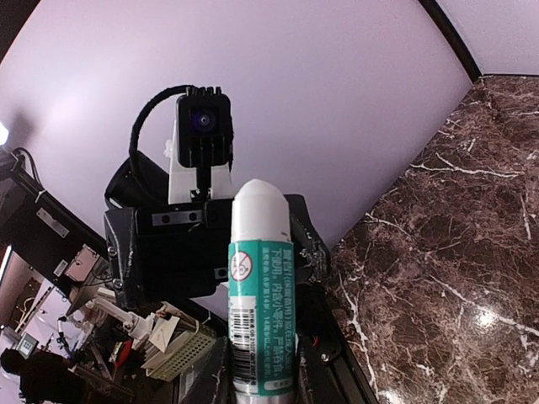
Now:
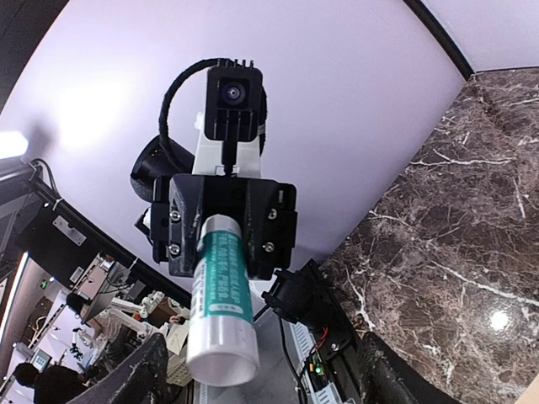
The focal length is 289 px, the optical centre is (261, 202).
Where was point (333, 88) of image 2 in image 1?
[335, 83]
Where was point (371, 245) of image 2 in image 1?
[367, 251]
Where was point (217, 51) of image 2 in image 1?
[212, 38]
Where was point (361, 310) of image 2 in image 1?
[353, 321]
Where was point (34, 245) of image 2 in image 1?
[17, 238]
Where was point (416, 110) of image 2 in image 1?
[420, 110]
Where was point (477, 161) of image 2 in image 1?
[483, 171]
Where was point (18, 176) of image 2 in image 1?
[1, 166]
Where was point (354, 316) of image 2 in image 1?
[346, 325]
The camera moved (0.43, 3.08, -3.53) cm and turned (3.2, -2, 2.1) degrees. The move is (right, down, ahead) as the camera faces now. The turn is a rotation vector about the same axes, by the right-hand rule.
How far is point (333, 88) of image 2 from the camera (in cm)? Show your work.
Match in image 1: (335, 83)
Lens distortion: too large to triangulate
Depth by eye ≈ 63.5 cm
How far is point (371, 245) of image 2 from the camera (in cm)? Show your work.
Match in image 1: (367, 251)
Lens distortion: too large to triangulate
Depth by eye ≈ 58.7 cm
